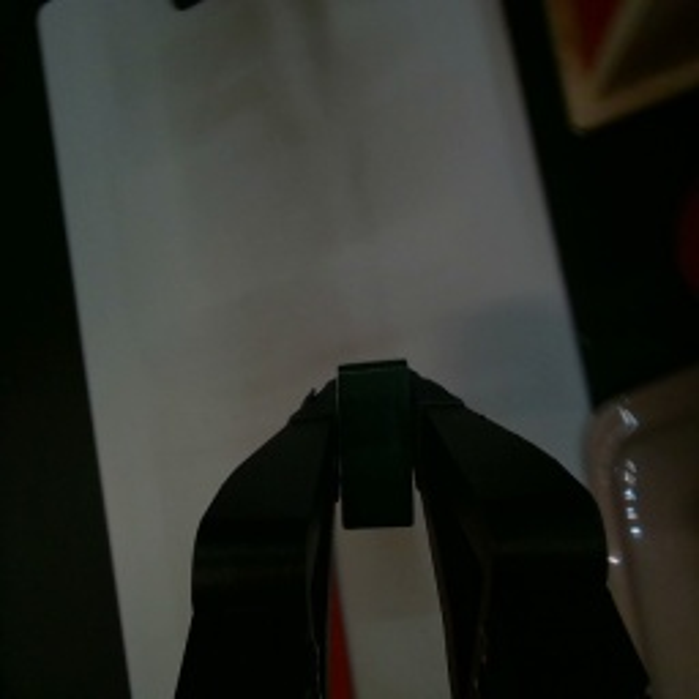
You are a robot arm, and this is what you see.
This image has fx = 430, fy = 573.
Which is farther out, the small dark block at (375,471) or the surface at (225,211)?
surface at (225,211)
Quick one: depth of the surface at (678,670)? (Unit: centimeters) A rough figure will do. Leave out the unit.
18
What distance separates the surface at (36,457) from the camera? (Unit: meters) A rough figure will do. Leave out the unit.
0.27
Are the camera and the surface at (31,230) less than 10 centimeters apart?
No
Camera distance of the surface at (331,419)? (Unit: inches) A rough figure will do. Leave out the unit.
4
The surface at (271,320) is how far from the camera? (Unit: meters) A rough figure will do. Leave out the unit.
0.23
